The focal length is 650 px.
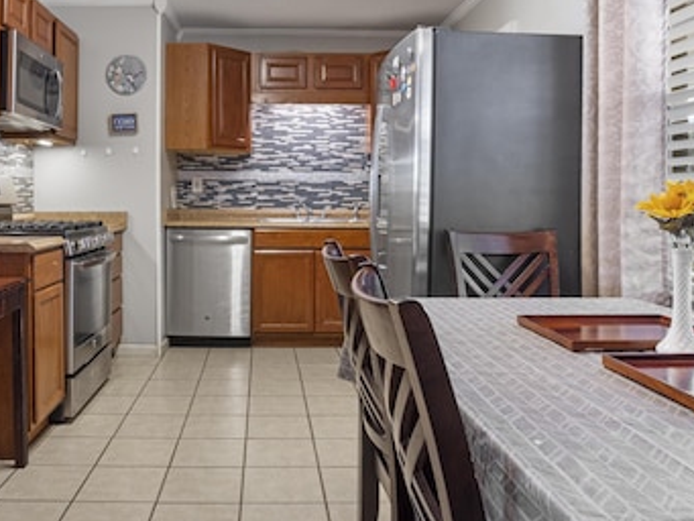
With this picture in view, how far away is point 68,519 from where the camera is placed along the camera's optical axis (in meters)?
2.18

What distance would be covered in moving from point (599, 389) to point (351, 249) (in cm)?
365

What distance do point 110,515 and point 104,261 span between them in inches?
67.1

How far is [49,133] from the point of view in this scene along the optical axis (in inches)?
147

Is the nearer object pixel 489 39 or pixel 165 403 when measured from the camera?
pixel 489 39

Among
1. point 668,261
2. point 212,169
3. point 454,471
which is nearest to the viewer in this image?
point 454,471

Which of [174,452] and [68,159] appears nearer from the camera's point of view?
[174,452]

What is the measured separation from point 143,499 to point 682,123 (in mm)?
2380

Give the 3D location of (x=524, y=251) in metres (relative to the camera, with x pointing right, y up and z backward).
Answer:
(0.67, 0.05, -2.64)

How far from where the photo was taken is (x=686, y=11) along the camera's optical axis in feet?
7.96

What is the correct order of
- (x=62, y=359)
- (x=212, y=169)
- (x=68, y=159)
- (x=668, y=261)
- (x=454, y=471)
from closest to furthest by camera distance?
1. (x=454, y=471)
2. (x=668, y=261)
3. (x=62, y=359)
4. (x=68, y=159)
5. (x=212, y=169)

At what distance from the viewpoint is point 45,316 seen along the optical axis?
2810 millimetres

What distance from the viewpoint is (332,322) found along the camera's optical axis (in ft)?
15.6

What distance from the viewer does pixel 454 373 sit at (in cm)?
127

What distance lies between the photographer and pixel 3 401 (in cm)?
260

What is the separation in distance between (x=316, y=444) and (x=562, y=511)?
7.55 ft

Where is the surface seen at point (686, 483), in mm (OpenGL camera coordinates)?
(380, -249, -825)

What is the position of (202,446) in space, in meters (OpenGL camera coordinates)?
(-0.64, -0.80, -2.85)

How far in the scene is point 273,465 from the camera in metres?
2.70

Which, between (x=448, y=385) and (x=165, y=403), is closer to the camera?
(x=448, y=385)

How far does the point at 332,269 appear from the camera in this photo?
155 centimetres

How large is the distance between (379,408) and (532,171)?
1822 mm

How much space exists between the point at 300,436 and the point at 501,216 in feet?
4.35
